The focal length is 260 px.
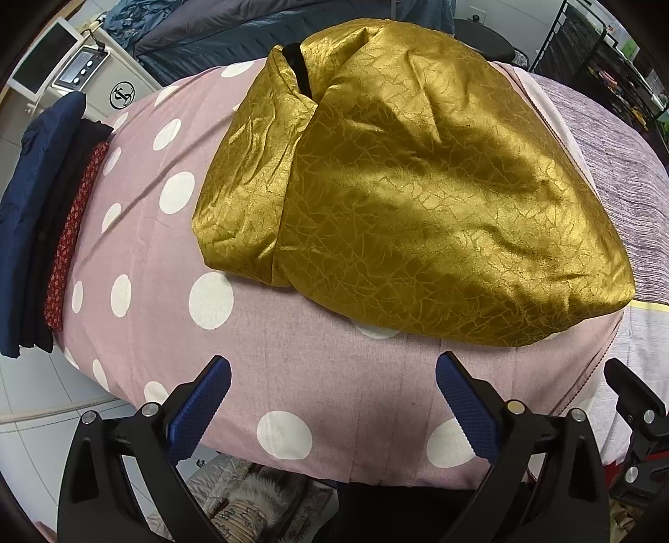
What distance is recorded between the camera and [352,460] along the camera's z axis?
0.841 ft

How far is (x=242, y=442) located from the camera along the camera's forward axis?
0.907 ft

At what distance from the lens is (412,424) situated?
0.825 ft

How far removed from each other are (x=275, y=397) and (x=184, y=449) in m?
0.235

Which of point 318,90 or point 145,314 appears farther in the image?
point 145,314

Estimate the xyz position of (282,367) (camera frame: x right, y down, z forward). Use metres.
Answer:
(-0.059, 0.102, 0.287)

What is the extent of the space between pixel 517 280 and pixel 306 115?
0.769 feet

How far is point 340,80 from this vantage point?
16.1 centimetres

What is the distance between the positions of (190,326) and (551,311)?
40.1 centimetres

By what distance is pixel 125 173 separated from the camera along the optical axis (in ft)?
1.232

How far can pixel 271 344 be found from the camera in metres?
0.293

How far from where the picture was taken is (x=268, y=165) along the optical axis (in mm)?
228

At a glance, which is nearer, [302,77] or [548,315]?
[548,315]

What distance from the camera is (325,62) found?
195mm

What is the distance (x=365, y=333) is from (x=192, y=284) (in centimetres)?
23.7

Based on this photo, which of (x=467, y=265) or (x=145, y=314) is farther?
(x=145, y=314)

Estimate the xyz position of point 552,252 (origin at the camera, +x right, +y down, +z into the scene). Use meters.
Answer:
(0.162, -0.021, 0.139)

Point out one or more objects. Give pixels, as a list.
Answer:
- white appliance (80, 71)
